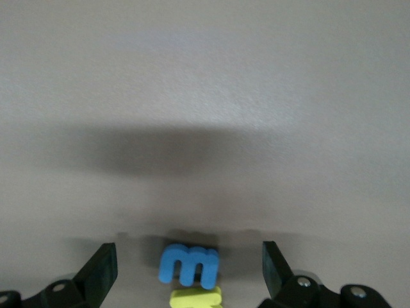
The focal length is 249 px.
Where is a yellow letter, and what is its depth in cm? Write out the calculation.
Position in the image: (196, 298)
Opposite edges: (170, 297), (222, 297)
Apparent size = 222 - 170 = 52 px
Physical size ≈ 3.3 cm
Depth = focal length · physical size / apparent size = 249 · 3.3 / 52 = 15.8 cm
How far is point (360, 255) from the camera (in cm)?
16.3
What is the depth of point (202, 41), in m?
0.151
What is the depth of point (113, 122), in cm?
15.5
